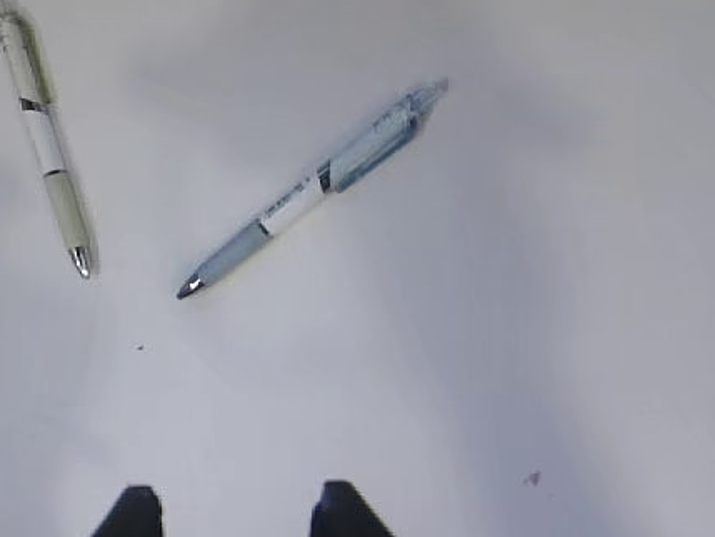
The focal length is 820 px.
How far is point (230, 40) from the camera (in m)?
0.38
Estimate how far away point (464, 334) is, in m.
0.35
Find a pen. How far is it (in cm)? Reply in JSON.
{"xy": [395, 129], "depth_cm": 34.7}
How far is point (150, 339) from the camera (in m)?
0.41
